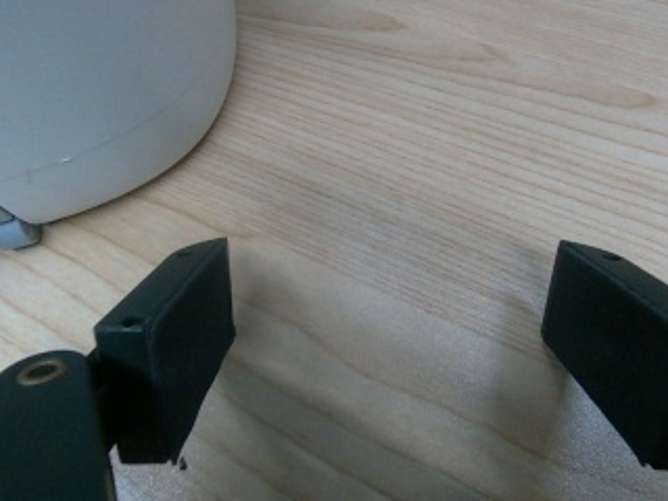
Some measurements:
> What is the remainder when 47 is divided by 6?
The remainder when 47 is divided by 6 is 5.
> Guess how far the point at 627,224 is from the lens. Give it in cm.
approx. 12.4 centimetres
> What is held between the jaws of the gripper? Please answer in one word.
Nothing
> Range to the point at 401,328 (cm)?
approx. 11.5 centimetres
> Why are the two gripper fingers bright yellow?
The two gripper fingers are not bright yellow; they are black.
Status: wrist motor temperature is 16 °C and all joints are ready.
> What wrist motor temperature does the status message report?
The status message reports a wrist motor temperature of 16 °C.
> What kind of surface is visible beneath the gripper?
The surface is light-coloured with a wood-grain pattern.
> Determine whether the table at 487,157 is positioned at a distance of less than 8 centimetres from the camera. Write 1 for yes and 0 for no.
0
